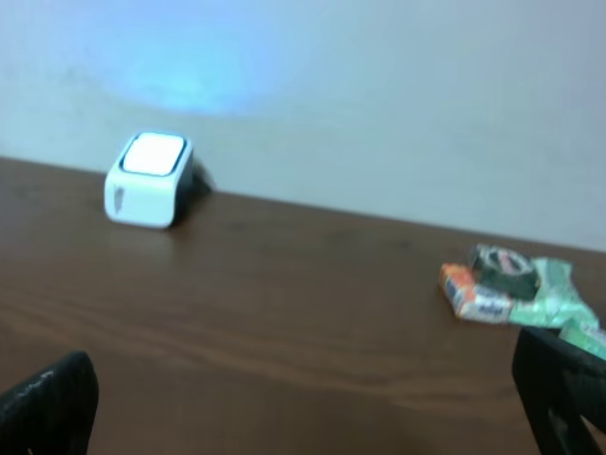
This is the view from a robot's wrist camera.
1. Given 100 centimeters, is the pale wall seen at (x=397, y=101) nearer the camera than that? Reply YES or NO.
YES
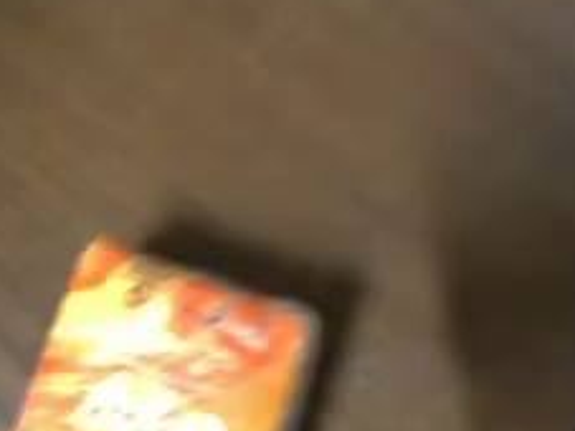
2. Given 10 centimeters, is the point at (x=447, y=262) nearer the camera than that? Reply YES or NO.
NO
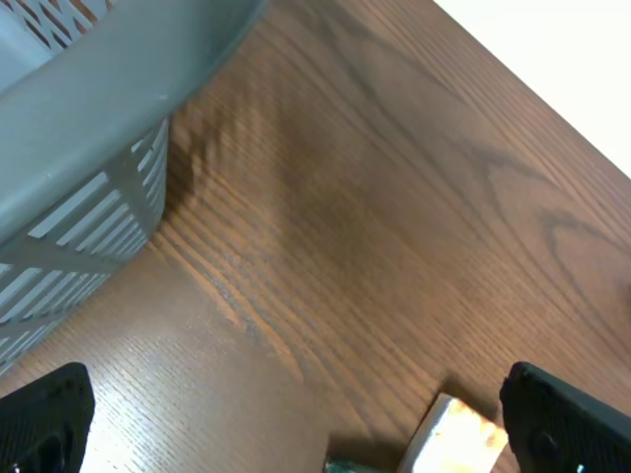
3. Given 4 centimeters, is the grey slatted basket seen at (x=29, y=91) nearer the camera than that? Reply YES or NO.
NO
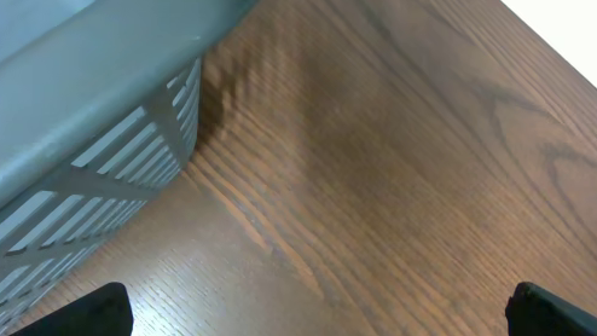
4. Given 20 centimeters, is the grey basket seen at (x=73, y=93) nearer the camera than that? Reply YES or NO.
YES
